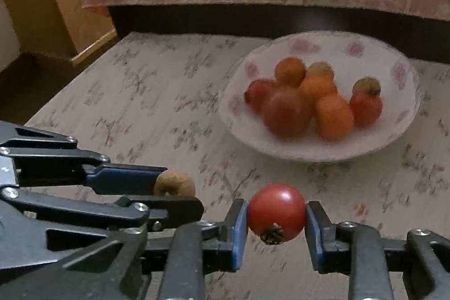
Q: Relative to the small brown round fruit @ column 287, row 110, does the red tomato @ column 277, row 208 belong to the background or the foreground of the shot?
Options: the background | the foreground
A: the foreground
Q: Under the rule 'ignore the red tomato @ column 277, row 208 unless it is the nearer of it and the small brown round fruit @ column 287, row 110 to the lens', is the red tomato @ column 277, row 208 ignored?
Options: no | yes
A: no
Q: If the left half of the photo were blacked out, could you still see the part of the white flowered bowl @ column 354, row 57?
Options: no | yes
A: yes
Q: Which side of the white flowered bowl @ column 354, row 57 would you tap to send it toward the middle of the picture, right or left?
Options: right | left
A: right
